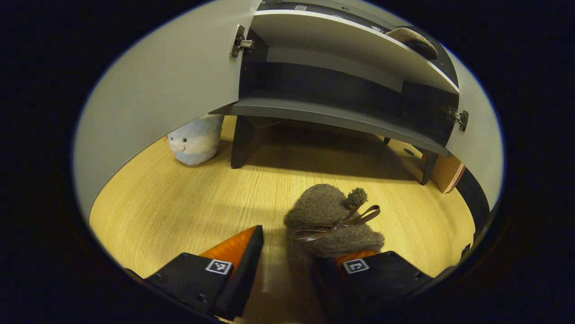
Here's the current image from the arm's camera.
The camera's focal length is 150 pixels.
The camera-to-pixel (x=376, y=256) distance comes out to 0.059 metres.
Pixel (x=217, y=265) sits 0.057 metres from the camera.
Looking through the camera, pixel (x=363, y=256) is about 0.073 metres away.
